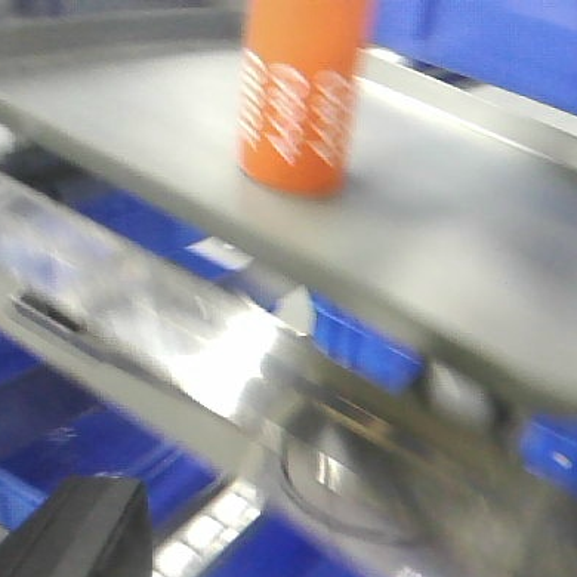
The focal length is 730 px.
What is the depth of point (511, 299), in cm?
29.0
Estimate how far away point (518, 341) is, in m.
0.265
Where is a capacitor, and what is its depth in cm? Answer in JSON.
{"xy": [302, 90], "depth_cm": 28.7}
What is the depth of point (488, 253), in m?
0.319
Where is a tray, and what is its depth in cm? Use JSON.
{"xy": [537, 250], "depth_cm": 33.3}
